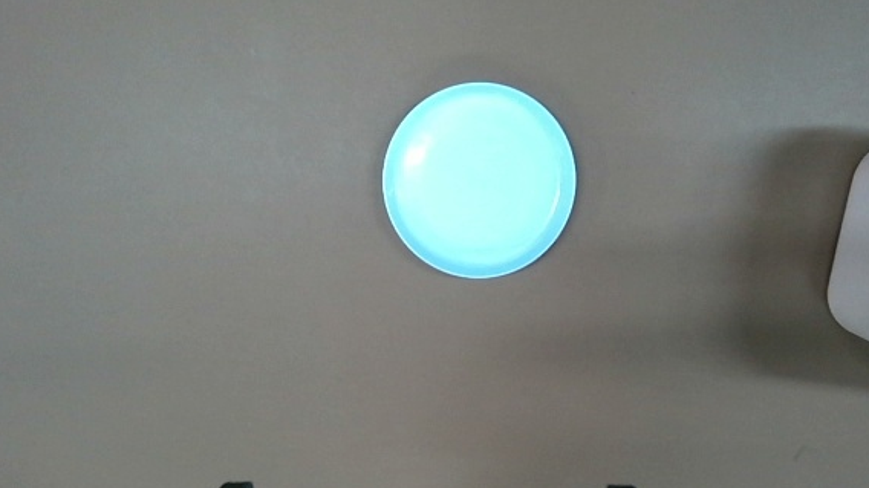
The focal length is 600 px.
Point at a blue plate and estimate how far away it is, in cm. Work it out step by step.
Position in the image: (481, 179)
Endpoints: (478, 83), (478, 277)
Span in the image = 277 - 83 = 194 px
Real span: about 18.6 cm
Depth = focal length * real span / span in the image = 600 * 18.6 / 194 = 57.5 cm
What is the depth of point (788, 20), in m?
0.558
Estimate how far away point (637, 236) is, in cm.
59.6
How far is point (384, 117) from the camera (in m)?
0.578
